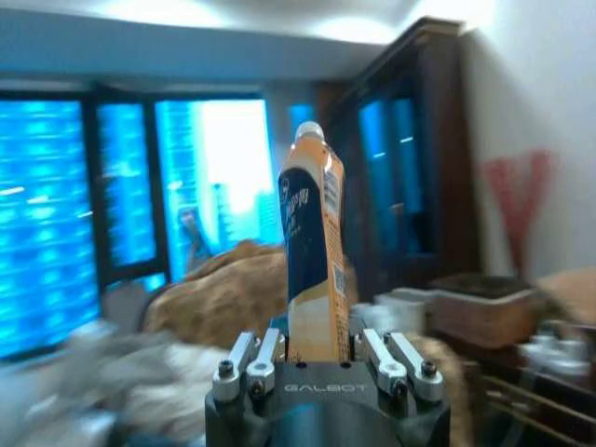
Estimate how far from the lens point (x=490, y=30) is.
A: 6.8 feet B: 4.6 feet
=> A: 6.8 feet
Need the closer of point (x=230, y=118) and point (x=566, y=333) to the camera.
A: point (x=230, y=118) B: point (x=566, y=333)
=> B: point (x=566, y=333)
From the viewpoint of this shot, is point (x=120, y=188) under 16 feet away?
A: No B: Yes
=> B: Yes
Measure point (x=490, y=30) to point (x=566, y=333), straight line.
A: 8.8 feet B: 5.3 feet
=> B: 5.3 feet
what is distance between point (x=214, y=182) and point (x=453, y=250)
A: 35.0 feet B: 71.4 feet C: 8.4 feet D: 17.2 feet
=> C: 8.4 feet
